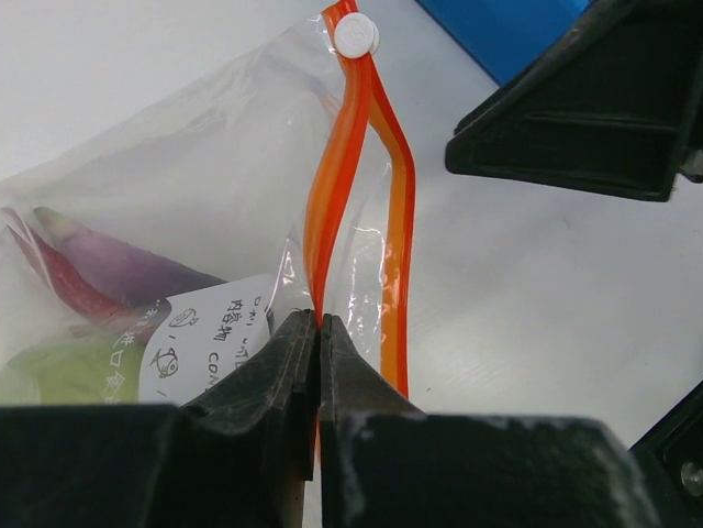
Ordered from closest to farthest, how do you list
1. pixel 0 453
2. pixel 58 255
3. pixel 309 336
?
1. pixel 0 453
2. pixel 309 336
3. pixel 58 255

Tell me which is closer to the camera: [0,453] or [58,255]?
[0,453]

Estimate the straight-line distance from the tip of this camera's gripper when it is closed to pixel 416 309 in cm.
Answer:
26.1

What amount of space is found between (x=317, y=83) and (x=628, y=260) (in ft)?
1.215

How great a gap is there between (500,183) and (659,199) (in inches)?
12.51

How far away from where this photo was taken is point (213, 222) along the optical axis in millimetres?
369

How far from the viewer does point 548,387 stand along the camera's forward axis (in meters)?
0.429

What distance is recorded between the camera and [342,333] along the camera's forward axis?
0.124 metres

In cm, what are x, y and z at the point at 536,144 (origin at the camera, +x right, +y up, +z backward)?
(6.9, 4.4, -18.0)

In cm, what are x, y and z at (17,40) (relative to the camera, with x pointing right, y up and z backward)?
(-24.7, 16.5, -34.2)

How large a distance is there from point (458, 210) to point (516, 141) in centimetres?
26.6

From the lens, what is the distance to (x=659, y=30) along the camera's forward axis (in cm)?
15.3

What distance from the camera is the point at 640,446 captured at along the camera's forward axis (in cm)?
44.9

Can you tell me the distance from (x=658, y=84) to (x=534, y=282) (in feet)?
1.036

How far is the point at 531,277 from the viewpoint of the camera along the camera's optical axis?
45.6 centimetres

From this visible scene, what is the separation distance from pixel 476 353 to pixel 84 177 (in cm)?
33.8

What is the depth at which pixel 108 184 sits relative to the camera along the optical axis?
343mm

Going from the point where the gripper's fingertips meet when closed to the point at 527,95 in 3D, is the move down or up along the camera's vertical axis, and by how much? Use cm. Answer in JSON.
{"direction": "up", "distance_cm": 7.9}

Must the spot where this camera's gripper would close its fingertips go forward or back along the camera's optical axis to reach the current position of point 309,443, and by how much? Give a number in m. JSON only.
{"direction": "back", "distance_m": 0.108}

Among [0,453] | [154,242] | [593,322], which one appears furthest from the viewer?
[593,322]

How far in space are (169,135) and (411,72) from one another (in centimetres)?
24.4

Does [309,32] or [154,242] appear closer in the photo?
[154,242]

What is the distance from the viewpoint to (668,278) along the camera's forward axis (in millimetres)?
526

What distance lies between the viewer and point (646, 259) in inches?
20.57

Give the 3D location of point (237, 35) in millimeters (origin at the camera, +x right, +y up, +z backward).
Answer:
(-99, 198, -412)

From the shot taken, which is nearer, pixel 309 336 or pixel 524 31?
pixel 309 336

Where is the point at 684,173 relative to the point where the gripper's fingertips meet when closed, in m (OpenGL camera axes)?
(0.129, 0.051, -0.024)
